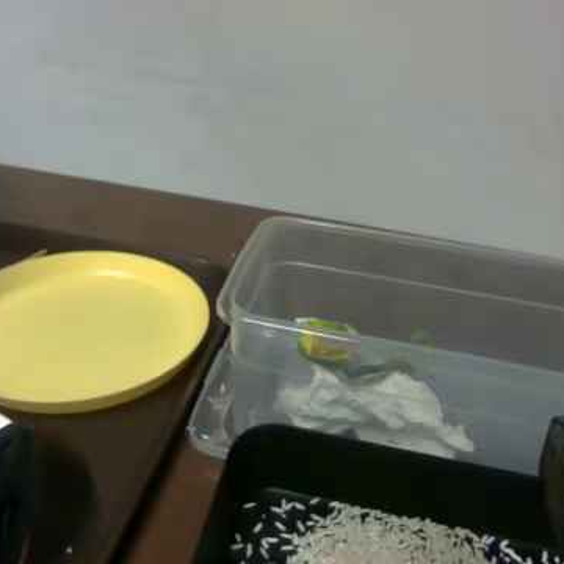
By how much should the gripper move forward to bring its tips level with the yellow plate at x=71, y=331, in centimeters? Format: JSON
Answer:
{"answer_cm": 25.5}
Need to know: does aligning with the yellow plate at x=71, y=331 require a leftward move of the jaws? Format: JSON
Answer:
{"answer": true}
